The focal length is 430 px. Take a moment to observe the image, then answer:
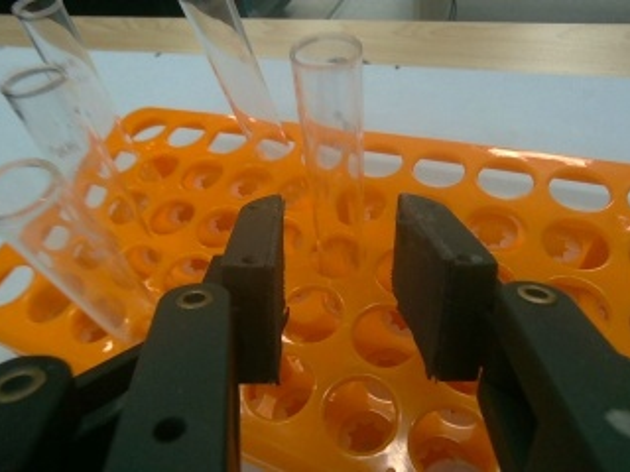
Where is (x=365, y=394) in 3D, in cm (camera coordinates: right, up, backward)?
(1.3, -4.1, -11.1)

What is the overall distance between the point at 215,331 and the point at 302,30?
0.369 metres

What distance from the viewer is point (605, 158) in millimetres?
207

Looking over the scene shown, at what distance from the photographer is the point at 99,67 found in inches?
13.84

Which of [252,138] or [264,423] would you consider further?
[252,138]

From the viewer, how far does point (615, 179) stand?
14.0 cm

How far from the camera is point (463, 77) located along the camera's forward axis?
26.4cm

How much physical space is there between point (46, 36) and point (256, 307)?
126mm

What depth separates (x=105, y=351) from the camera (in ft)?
0.407

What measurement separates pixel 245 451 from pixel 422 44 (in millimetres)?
318

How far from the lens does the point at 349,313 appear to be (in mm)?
124

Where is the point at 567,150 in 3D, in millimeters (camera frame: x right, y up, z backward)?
(125, 42, -213)

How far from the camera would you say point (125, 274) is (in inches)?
4.09

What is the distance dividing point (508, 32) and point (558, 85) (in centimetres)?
10.2

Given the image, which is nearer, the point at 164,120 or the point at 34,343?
the point at 34,343

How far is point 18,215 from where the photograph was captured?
72 millimetres

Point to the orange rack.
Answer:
(571,244)

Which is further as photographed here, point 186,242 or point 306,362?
point 186,242

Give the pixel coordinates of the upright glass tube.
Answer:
[329, 138]
